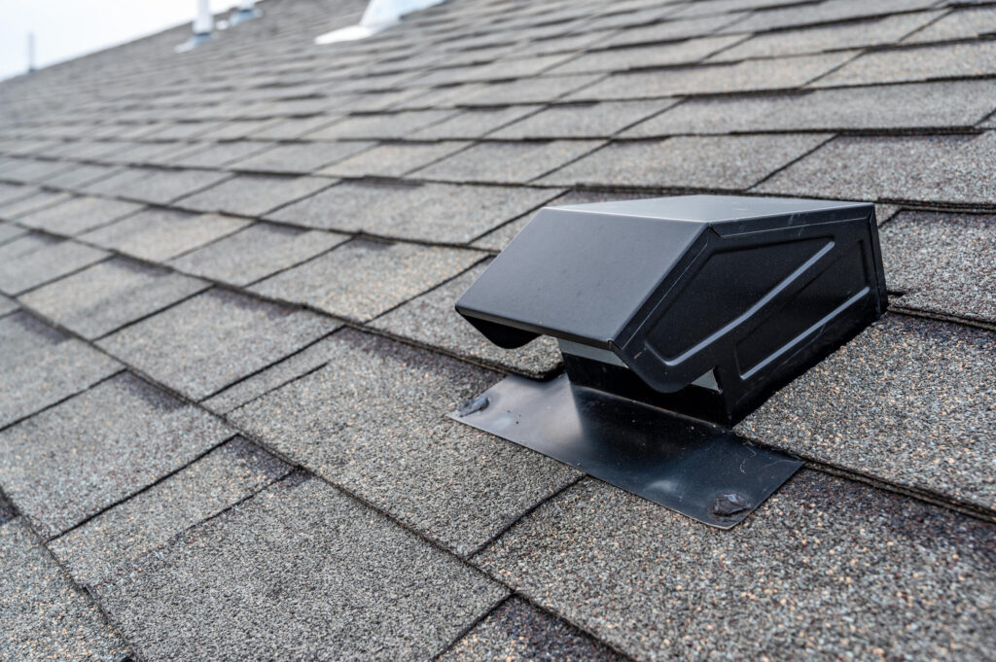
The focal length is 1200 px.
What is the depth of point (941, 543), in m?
0.75
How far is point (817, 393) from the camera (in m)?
0.91
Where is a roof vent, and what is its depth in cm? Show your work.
Location: (672, 332)
Edges: (457, 416), (878, 263)
Size in the image = √((878 − 457)² + (416 − 263)²) = 448 px
Physical size ≈ 34.0 cm
Depth = focal length × physical size / size in the image = 1200 × 34.0 / 448 = 91.1 cm
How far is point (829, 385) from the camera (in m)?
0.92
